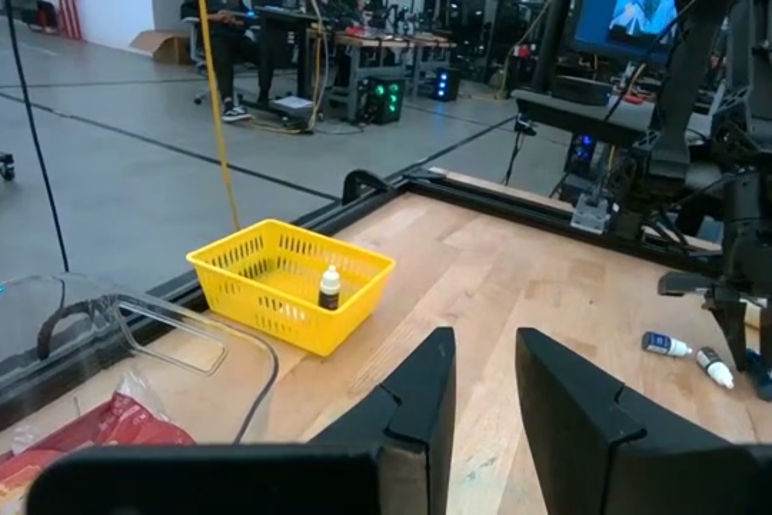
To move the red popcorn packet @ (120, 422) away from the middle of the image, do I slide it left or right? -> Left.
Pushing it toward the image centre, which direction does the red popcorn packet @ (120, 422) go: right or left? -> Right.
